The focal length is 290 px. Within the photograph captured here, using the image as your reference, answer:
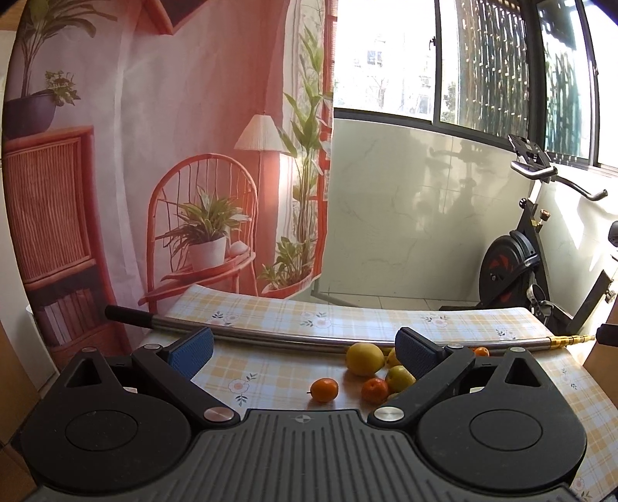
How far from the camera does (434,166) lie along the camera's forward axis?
4.618 ft

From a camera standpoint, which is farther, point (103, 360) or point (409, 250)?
point (409, 250)

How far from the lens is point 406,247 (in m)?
1.50

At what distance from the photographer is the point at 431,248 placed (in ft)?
4.91

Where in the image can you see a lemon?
(364, 358)

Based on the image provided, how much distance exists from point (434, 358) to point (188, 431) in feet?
0.29

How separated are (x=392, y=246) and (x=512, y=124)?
127.5cm

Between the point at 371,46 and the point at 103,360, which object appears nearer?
the point at 103,360

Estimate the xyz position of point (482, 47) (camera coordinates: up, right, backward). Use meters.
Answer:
(1.460, 1.226, -1.272)

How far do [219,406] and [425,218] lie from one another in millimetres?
1584

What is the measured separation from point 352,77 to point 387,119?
1.065ft

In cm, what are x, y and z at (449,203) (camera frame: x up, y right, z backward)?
(31.9, 81.1, -144.5)

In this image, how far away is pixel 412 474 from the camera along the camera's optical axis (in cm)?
4.1

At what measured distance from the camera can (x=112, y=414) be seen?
5.1 cm

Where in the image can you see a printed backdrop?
(154, 155)

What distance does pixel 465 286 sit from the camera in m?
1.52

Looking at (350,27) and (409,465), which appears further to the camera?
(350,27)

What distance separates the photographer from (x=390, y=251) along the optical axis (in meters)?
1.51

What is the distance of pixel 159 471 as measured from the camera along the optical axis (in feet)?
0.13
